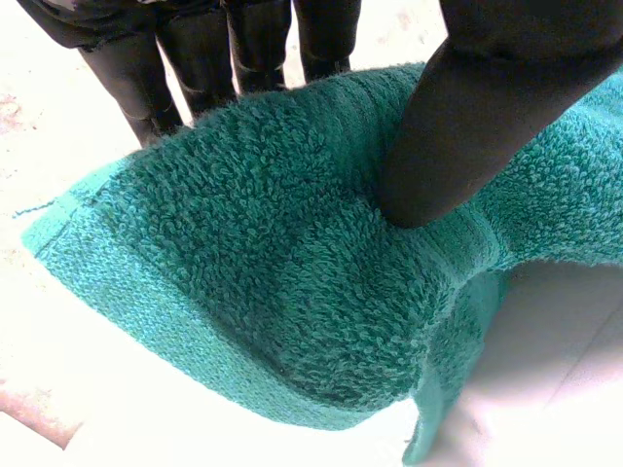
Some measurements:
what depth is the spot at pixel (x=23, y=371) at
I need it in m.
0.576 metres, roughly.
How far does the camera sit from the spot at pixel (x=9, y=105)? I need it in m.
Approximately 0.529 metres.
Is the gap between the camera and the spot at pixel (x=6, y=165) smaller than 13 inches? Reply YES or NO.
NO.
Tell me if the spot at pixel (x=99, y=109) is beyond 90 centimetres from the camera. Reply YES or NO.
NO.
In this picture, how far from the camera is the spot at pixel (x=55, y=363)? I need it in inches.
About 23.3 inches from the camera.
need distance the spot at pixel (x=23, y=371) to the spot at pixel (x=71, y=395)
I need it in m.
I'd say 0.079 metres.
